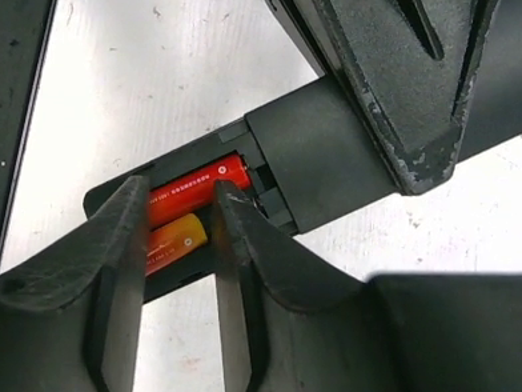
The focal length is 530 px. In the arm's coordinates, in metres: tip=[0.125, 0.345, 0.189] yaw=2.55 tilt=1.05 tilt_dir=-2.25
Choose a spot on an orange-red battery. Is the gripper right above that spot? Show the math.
Orange-red battery: at (187, 194)
Spot straight below the gripper: (178, 192)
Gap right in the image ≈ 0.002 m
Gap up in the image ≈ -0.001 m
Image right, in the arm's axes = (cos(yaw), sin(yaw)) = (cos(2.55), sin(2.55)) = (-0.830, 0.558)
Image up, in the arm's axes = (-sin(yaw), cos(yaw)) = (-0.558, -0.830)
Move = gap right × image right + gap up × image up = 0.002 × (-0.830, 0.558) + (-0.001) × (-0.558, -0.830) = (-0.001, 0.002) m
Goal = tip + move = (0.125, 0.345) + (-0.001, 0.002) = (0.124, 0.347) m
Length of the move = √((-0.001)² + 0.002²) = 0.002 m
Lined up (within 0.02 m)? 0.002 < 0.02, so yes
